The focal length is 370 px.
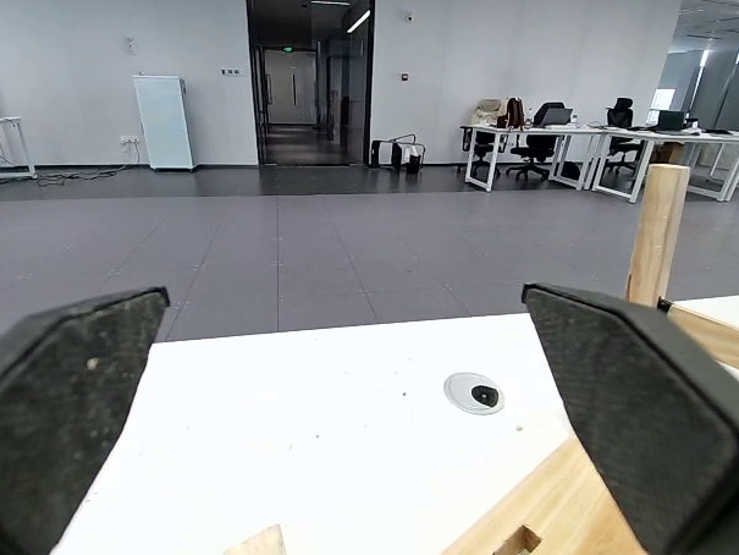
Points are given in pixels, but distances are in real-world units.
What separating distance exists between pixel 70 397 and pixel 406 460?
29.7cm

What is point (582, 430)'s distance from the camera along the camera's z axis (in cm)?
7.4

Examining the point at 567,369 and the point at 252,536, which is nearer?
the point at 567,369

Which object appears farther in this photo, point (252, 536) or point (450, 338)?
point (450, 338)

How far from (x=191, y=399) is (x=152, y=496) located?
0.105 m

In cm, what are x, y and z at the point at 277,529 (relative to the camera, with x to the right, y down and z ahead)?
(-6.2, 17.1, 24.6)

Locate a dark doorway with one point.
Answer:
(307, 83)

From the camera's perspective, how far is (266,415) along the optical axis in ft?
1.161

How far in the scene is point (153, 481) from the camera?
0.286 metres

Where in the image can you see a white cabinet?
(163, 120)

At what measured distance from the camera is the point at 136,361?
8.3 cm

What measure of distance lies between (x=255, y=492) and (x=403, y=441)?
0.129 metres

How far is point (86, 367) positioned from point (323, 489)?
264 millimetres

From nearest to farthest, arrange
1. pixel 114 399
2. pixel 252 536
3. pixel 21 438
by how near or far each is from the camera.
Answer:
pixel 21 438 → pixel 114 399 → pixel 252 536

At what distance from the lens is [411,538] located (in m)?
0.251

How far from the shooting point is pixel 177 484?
0.285 metres

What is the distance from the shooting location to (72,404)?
2.51 inches

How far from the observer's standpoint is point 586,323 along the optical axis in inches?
2.82

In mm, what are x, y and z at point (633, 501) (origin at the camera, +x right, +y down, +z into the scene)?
(43, 37, 59)
